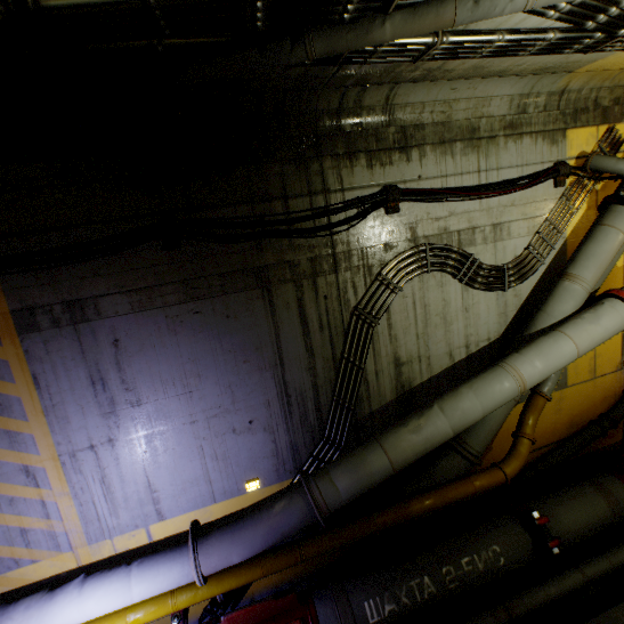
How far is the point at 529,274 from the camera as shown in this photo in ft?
19.4

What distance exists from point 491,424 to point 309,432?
270 cm

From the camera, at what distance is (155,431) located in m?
4.93

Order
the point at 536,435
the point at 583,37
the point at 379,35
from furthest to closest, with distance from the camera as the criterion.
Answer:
1. the point at 536,435
2. the point at 583,37
3. the point at 379,35

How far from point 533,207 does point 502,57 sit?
9.16ft

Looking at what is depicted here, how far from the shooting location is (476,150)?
528cm

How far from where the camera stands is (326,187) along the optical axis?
4.82 meters

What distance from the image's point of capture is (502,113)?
5.26 meters

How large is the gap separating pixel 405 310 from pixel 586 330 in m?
2.45

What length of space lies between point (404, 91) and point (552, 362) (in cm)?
408

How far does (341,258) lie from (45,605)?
4.96 meters

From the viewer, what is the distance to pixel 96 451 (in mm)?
4779

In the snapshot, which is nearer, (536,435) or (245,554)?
(245,554)

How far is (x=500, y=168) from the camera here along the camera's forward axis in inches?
215

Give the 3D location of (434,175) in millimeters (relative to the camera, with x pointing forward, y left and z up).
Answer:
(5192, -1777, 2002)

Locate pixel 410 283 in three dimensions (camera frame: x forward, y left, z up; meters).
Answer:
(5.46, -1.48, 0.44)

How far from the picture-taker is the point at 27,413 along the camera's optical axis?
4.47 meters

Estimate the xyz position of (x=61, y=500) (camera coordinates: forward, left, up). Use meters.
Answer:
(4.80, 3.18, -2.37)

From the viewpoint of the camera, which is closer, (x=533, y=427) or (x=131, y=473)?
(x=131, y=473)

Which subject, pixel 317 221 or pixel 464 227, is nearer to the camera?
pixel 317 221

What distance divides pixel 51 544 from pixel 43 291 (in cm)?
330

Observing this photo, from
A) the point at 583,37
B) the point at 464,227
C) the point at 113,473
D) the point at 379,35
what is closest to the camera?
the point at 379,35

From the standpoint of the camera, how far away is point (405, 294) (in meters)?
5.49
